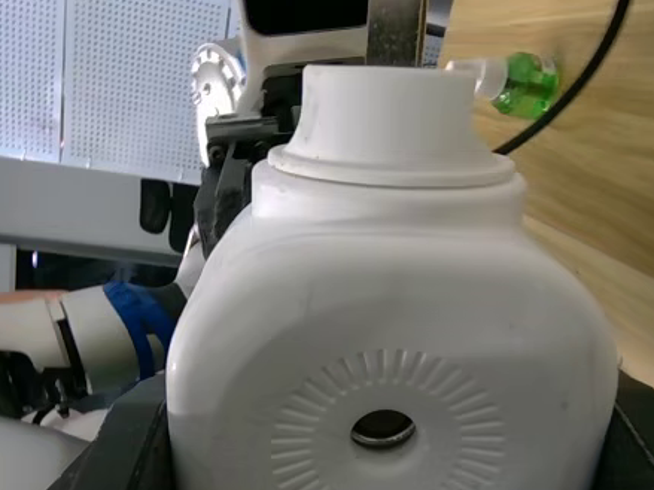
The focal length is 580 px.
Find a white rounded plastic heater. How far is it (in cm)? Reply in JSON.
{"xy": [394, 374], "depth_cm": 7.1}
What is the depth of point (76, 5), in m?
1.378
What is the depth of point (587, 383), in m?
0.070
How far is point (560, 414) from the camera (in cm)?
7.1
